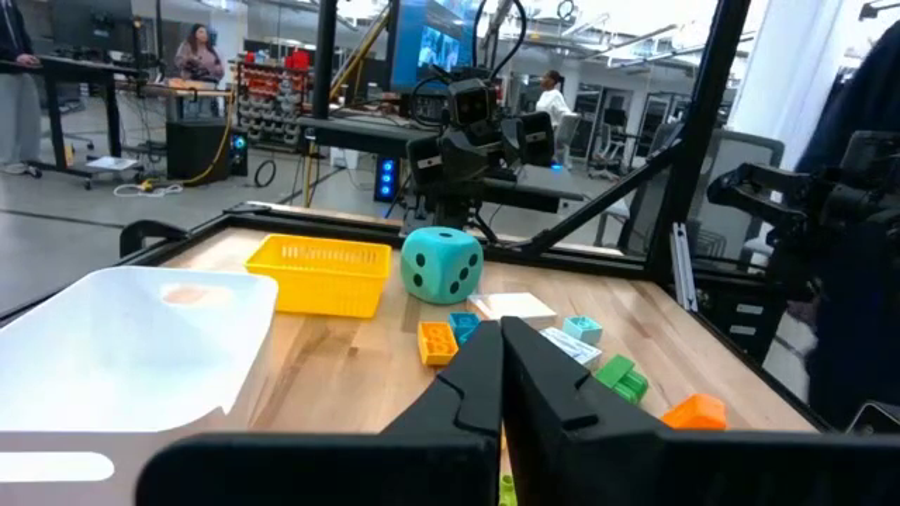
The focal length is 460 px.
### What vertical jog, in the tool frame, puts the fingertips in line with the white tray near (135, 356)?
down: 5.8 inches

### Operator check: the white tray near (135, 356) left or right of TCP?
left

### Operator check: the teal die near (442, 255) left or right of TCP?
left

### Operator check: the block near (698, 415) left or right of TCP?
right

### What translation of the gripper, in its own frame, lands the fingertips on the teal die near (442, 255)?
left: 1.0 inches; down: 5.1 inches; forward: 16.6 inches

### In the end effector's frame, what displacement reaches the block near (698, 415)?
right: 6.3 inches; down: 6.1 inches; forward: 6.4 inches

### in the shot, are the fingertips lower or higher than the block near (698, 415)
higher

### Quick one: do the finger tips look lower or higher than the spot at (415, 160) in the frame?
lower

